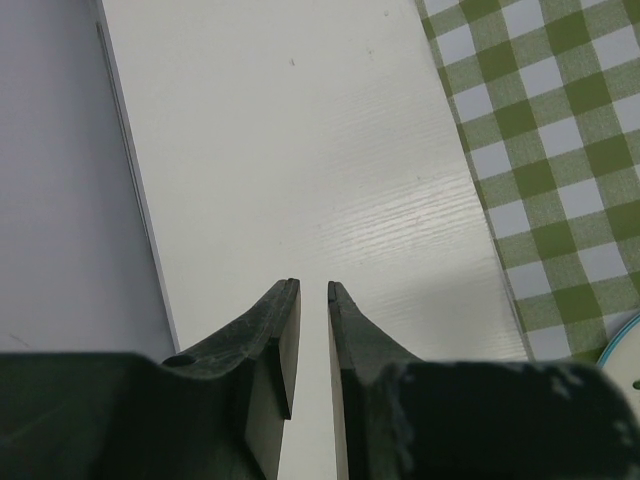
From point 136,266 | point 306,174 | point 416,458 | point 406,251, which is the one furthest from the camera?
point 136,266

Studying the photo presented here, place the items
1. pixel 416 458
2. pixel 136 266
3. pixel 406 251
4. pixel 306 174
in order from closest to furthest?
1. pixel 416 458
2. pixel 406 251
3. pixel 306 174
4. pixel 136 266

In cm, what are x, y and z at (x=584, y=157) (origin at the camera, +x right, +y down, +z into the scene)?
(18.9, -6.3, 28.1)

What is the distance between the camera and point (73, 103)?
0.42m

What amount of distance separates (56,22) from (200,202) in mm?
269

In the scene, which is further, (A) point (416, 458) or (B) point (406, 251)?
(B) point (406, 251)

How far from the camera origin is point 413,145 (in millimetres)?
321

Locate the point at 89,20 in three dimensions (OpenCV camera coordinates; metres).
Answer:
(-0.289, -0.274, 0.475)

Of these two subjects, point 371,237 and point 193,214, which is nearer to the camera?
point 371,237

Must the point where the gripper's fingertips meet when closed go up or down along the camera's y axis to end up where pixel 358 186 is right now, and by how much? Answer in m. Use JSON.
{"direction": "up", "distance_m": 0.065}

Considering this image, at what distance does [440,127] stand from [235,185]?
7.60 inches

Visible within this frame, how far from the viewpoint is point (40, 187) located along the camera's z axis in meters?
0.35

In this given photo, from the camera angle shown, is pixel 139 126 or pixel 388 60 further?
pixel 139 126

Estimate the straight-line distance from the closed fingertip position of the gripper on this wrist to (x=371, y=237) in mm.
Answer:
189

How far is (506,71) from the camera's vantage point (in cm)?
29.7

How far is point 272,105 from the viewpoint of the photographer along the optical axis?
0.36 meters

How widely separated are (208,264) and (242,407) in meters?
0.34

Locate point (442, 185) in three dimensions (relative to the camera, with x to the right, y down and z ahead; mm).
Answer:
(95, -47, 313)

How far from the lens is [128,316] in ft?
1.32

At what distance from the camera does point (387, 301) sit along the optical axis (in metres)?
0.33

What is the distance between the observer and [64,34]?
17.03 inches

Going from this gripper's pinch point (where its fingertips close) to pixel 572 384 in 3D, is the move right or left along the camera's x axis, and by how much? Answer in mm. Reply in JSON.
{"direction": "right", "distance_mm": 25}

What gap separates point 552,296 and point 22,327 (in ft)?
1.34

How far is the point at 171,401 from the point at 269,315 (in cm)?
6.1

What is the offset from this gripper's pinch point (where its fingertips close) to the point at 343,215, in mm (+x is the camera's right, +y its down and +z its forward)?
(21, -41, 190)

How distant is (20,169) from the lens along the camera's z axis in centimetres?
34.3

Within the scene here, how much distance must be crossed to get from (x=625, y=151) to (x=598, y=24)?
3.70 inches
